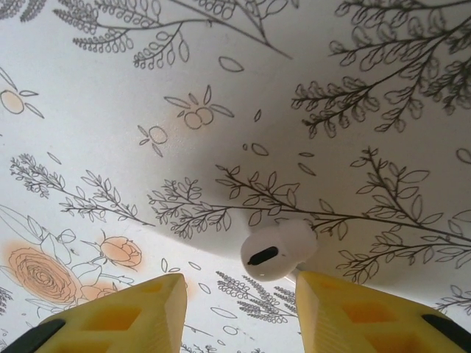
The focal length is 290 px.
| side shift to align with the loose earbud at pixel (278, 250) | Right by 1.1 centimeters. |
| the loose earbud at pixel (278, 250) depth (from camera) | 8.7 centimeters. |
